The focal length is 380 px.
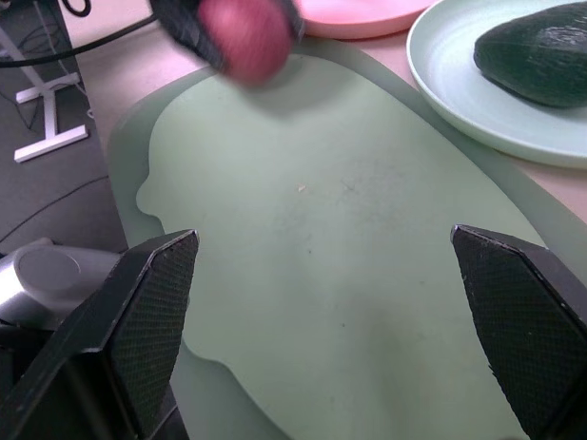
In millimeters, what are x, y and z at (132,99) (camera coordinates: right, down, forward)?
(-135, -101, 311)

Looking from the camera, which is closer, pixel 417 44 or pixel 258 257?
pixel 258 257

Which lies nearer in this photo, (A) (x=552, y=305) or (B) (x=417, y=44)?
(A) (x=552, y=305)

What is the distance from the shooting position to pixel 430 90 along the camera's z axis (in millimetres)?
247

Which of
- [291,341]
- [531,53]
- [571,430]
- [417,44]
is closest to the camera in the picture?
[571,430]

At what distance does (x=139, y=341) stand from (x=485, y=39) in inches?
10.02

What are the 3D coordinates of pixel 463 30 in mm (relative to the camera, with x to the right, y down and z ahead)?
(126, -140, 275)

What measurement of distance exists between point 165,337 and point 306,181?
0.162 m

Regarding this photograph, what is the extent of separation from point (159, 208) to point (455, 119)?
18.4 cm

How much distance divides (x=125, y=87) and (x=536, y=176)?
316 mm

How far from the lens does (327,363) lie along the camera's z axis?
0.165 meters

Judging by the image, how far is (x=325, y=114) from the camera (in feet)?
0.845

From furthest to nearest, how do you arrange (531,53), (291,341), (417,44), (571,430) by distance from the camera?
(417,44) → (531,53) → (291,341) → (571,430)

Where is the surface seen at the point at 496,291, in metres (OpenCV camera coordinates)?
(0.044, 0.015, 0.081)

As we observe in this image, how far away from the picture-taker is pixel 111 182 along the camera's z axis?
0.253 meters

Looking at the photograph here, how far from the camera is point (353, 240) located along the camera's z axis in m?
0.199

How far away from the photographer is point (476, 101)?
238 millimetres

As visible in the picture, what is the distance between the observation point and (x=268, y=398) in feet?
0.526

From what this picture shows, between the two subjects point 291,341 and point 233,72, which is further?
point 233,72

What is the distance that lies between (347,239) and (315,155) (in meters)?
0.066

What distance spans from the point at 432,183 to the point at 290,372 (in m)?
0.127

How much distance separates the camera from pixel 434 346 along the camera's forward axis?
0.532 feet

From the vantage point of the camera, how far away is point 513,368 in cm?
7.4
